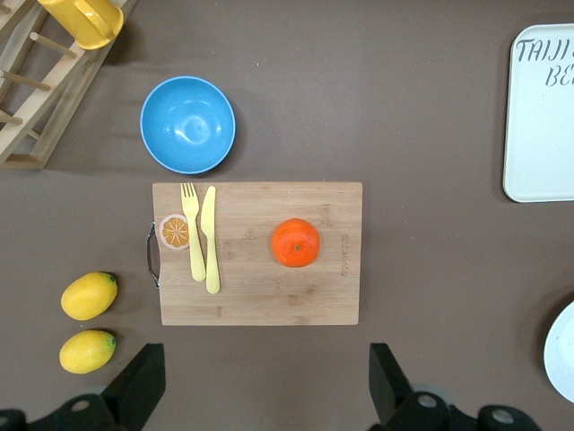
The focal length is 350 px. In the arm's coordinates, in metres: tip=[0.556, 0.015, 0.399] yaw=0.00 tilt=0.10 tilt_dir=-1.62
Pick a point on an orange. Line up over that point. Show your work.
Orange: at (296, 241)
Where the gripper would land: (284, 211)
Gap right in the image ≈ 0.017 m
Gap up in the image ≈ -0.033 m
Image right, in the arm's axes = (cos(yaw), sin(yaw)) = (cos(0.00), sin(0.00)) = (1.000, 0.000)
Image up, in the arm's axes = (-sin(yaw), cos(yaw)) = (0.000, 1.000)
Move = gap right × image right + gap up × image up = 0.017 × (1.000, 0.000) + (-0.033) × (0.000, 1.000) = (0.017, -0.033) m
Target = tip + move = (0.556, 0.015) + (0.017, -0.033) = (0.573, -0.018) m
Distance to move = √(0.017² + (-0.033)²) = 0.037 m
Lined up to begin with (within 0.02 m)? 0.037 ≥ 0.02, so no
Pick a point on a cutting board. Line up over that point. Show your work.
Cutting board: at (262, 292)
Where the gripper would land: (284, 211)
Gap right in the image ≈ -0.039 m
Gap up in the image ≈ -0.131 m
Image right, in the arm's axes = (cos(yaw), sin(yaw)) = (cos(0.00), sin(0.00)) = (1.000, 0.000)
Image up, in the arm's axes = (-sin(yaw), cos(yaw)) = (0.000, 1.000)
Move = gap right × image right + gap up × image up = -0.039 × (1.000, 0.000) + (-0.131) × (0.000, 1.000) = (-0.039, -0.131) m
Target = tip + move = (0.556, 0.015) + (-0.039, -0.131) = (0.517, -0.116) m
Distance to move = √((-0.039)² + (-0.131)²) = 0.137 m
Lined up to begin with (within 0.02 m)? 0.137 ≥ 0.02, so no
